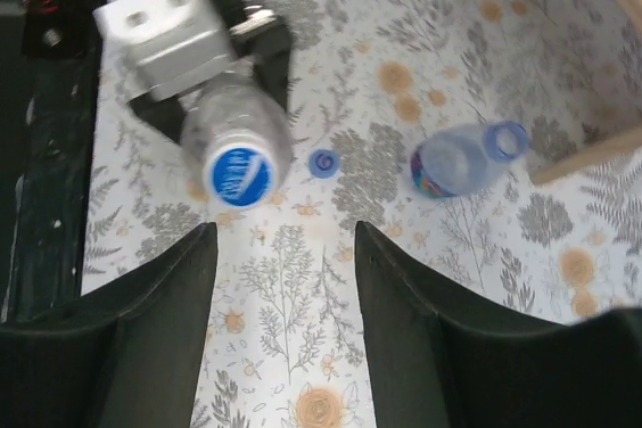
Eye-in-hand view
From the camera's view, to catch the bottle at 460,162 before it topples sideways into the blue cap at 323,159, put the support on its right or left side?
left
If only the right half of the picture were blacked out, would the bottle at 460,162 be mostly blacked out too?
yes
Scanned at equal distance, which of the blue cap at 323,159 or the bottle at 460,162 would fill fewer pixels of a time-of-flight sensor's image?
the blue cap
If the blue cap at 323,159 were set centered on the bottle at 460,162, would some of the bottle at 460,162 still show around it when seen from above?
yes
